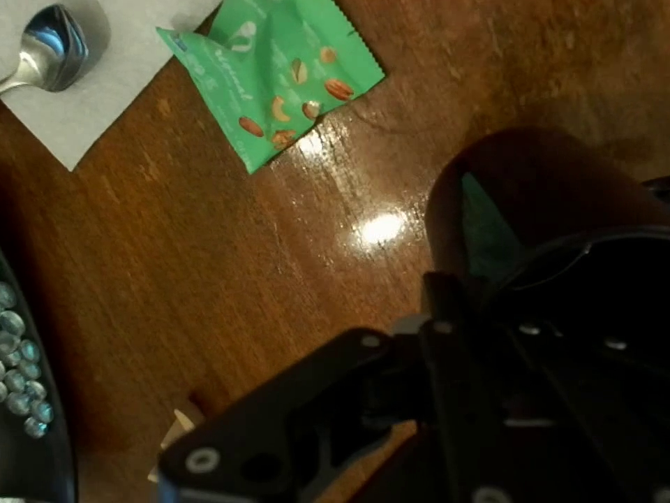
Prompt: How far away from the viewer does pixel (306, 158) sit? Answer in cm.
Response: 28.9 centimeters

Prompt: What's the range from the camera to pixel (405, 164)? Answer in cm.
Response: 27.6 centimeters

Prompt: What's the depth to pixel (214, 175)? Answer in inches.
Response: 12.1 inches

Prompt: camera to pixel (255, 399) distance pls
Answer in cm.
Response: 10.0 centimeters

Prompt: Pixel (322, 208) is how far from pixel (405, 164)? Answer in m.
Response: 0.055 meters

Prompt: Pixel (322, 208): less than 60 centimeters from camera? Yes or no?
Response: Yes

